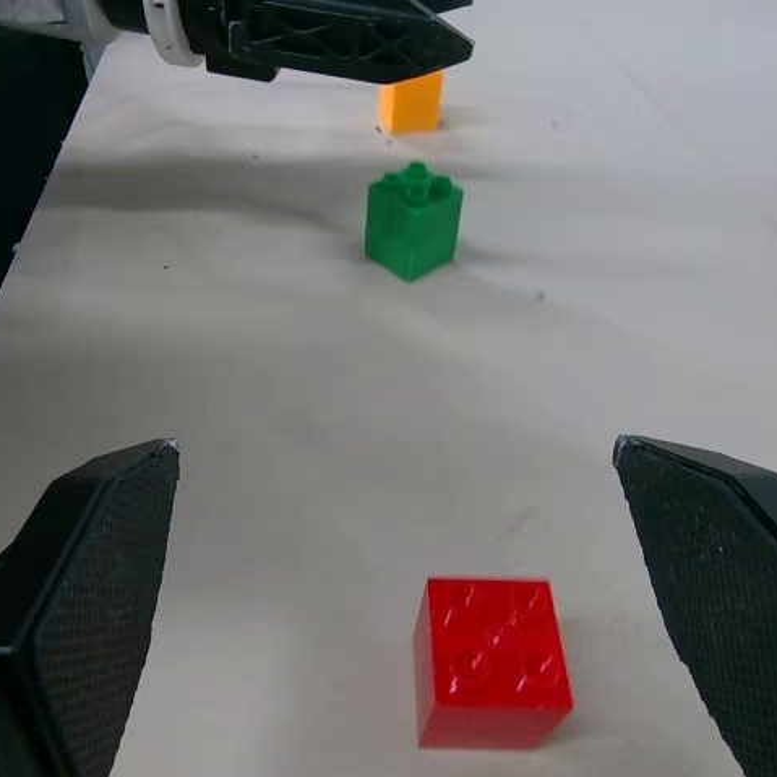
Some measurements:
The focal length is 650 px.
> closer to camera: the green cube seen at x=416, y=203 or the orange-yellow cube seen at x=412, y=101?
The green cube
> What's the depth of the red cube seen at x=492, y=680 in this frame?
5.9 inches
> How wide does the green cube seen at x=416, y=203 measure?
1.7 inches
